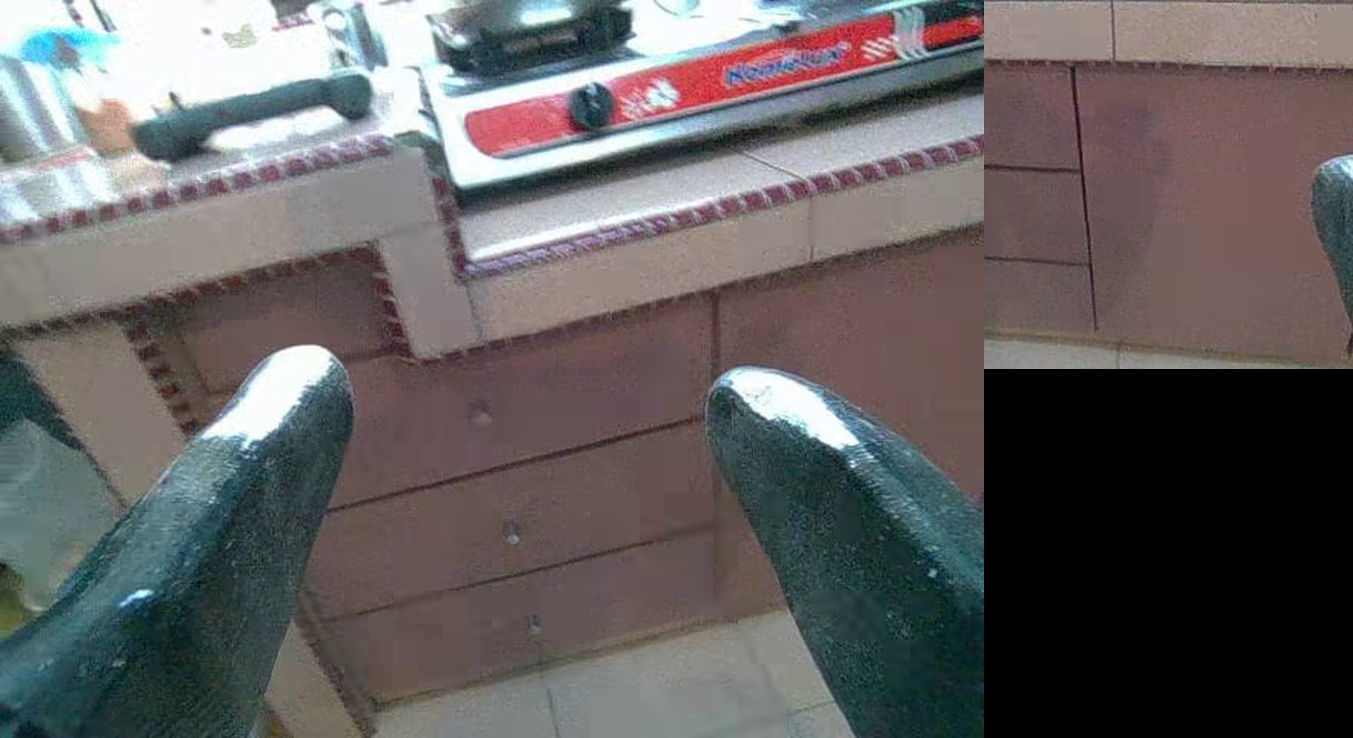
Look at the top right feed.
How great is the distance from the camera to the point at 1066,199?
0.72 meters

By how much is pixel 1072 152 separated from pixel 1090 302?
0.30 meters

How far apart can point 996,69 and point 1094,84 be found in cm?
10.2

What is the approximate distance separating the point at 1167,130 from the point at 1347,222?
0.54m

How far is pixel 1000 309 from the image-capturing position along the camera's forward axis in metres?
0.91

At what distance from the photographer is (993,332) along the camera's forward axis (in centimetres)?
96.9

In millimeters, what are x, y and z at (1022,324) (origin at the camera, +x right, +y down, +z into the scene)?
(-231, 220, 934)

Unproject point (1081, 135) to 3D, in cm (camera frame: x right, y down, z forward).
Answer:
(-9.6, -5.4, 64.3)

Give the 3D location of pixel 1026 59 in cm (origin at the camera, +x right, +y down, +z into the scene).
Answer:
(-12.7, -11.1, 51.3)

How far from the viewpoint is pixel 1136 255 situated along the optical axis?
2.619ft

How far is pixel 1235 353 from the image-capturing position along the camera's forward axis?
3.182ft

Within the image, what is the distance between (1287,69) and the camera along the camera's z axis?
1.719ft

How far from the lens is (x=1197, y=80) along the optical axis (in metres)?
0.58

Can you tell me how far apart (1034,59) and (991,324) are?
0.57m

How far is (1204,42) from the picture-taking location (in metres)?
0.50

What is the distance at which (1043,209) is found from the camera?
73.7 cm
